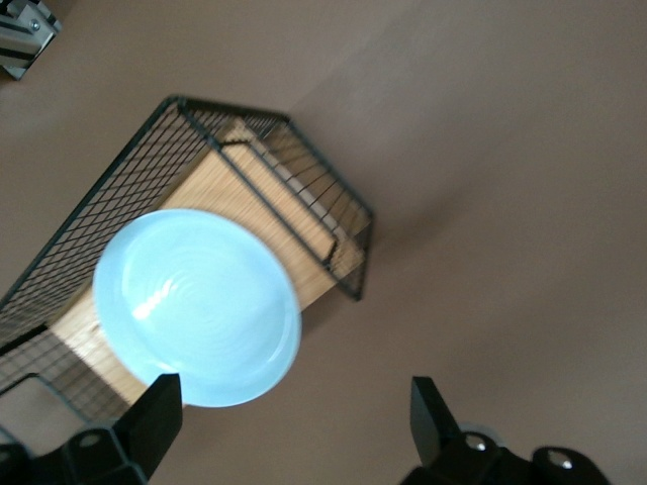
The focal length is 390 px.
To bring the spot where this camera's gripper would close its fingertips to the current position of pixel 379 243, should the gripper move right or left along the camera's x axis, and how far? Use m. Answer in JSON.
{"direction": "right", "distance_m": 0.075}

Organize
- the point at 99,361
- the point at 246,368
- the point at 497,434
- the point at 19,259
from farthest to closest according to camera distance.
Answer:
1. the point at 19,259
2. the point at 497,434
3. the point at 99,361
4. the point at 246,368

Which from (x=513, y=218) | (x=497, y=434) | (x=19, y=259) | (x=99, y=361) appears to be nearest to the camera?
(x=99, y=361)

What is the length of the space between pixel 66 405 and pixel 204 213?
0.49 metres

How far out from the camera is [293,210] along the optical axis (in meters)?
0.28

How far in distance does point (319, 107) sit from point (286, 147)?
59mm

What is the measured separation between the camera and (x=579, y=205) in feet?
1.40

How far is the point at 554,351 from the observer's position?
479 millimetres

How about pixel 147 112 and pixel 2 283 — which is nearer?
pixel 147 112

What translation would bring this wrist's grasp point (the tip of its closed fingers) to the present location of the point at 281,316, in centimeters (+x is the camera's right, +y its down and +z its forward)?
(-2.5, -0.1, 15.0)

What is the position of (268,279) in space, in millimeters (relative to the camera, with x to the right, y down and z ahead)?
(-45, 28, 308)

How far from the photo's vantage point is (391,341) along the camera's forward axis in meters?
0.51

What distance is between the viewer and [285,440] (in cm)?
58.2

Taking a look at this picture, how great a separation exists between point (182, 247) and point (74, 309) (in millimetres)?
143

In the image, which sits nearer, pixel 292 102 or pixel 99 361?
pixel 99 361

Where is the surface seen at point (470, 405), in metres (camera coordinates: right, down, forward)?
(0.193, 0.216, 0.518)

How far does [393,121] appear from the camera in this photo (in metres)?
0.43

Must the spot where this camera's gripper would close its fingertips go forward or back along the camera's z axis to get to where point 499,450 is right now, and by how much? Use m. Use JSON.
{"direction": "back", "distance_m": 0.062}

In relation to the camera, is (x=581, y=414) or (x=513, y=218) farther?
(x=581, y=414)

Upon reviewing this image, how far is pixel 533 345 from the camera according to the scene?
1.576 ft

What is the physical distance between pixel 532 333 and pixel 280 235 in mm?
351

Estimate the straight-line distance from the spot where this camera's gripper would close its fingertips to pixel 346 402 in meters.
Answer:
0.42

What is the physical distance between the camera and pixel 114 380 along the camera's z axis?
0.38m

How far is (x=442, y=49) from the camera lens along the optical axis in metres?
0.40

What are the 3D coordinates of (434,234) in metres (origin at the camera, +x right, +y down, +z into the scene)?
(0.127, -0.011, 0.461)

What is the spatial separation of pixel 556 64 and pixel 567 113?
51mm

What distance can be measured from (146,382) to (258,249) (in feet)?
0.51
